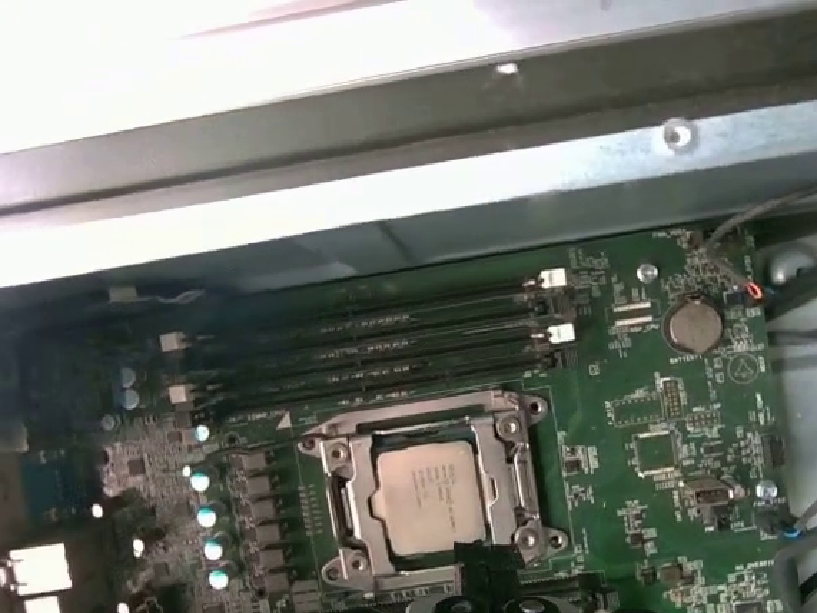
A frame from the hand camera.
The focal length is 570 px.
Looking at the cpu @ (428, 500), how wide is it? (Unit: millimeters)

45mm

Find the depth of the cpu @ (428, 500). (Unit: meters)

0.228m

